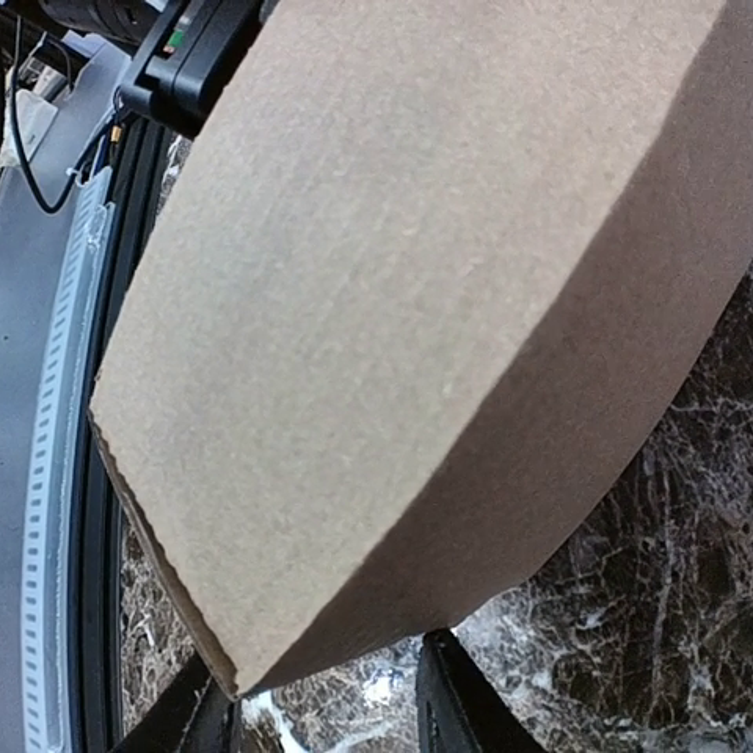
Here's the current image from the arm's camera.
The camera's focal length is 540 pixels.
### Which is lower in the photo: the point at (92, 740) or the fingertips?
In the photo, the point at (92, 740) appears lower than the fingertips.

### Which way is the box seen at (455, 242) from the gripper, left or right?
It's right for the box seen at (455, 242).

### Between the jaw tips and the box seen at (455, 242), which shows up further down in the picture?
The jaw tips are further down in the picture.

